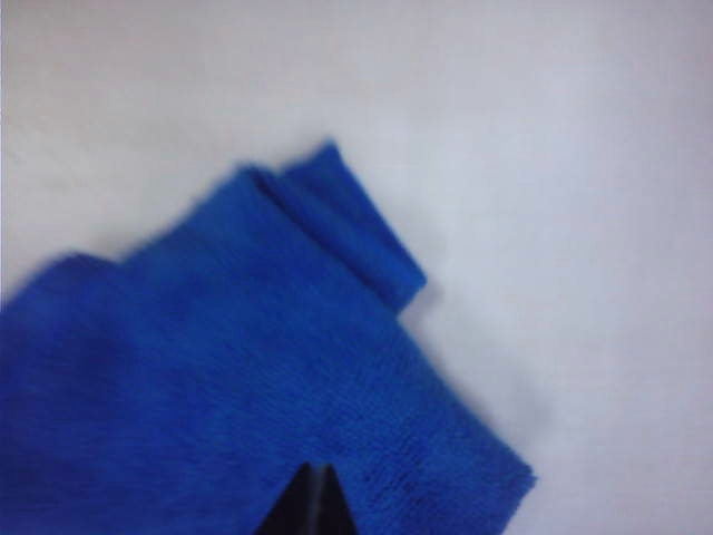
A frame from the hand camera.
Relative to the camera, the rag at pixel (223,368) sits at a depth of 5.9 inches.
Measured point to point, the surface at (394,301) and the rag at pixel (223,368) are 2.2 inches apart.
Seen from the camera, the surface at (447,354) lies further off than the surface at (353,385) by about 1.0 inches.
